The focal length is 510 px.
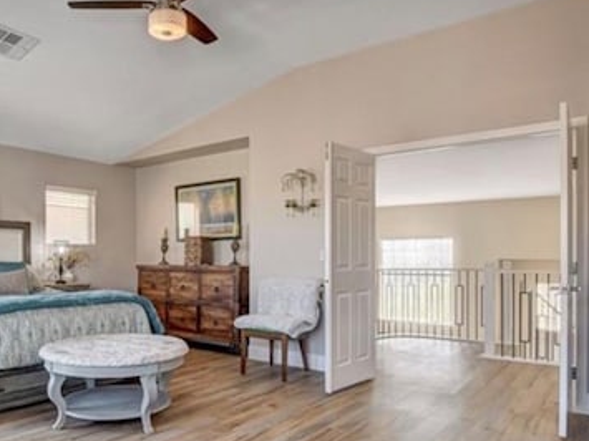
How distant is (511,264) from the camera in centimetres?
1006

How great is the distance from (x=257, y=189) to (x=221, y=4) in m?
2.11

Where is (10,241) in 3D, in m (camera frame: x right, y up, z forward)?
(-3.32, -0.24, 5.47)

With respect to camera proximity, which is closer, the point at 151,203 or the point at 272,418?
the point at 272,418

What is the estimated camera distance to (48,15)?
12.0 ft

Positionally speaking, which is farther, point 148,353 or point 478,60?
point 478,60

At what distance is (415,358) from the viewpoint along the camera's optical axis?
5.85 m

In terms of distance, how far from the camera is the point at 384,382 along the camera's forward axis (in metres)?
4.77

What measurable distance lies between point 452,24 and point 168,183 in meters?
3.98

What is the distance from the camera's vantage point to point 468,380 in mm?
4894

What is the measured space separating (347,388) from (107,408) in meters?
2.10

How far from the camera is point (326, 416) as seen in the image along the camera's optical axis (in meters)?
3.69

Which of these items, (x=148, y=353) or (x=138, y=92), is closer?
(x=148, y=353)

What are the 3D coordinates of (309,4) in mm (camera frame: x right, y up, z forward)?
(95, 1755, 4224)

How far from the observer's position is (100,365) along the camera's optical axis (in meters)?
2.98

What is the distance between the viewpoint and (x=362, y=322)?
4.82 meters

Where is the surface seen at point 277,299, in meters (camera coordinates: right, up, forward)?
(-0.19, -0.80, 5.19)

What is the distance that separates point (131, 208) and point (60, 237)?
4.09ft

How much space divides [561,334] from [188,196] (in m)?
4.49

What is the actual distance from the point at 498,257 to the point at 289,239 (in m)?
6.25

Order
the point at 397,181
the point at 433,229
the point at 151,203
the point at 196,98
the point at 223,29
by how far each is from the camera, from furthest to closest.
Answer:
1. the point at 433,229
2. the point at 397,181
3. the point at 151,203
4. the point at 196,98
5. the point at 223,29

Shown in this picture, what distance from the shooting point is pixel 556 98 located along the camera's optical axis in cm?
425

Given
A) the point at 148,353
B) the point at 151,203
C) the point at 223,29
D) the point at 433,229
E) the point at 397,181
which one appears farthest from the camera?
the point at 433,229
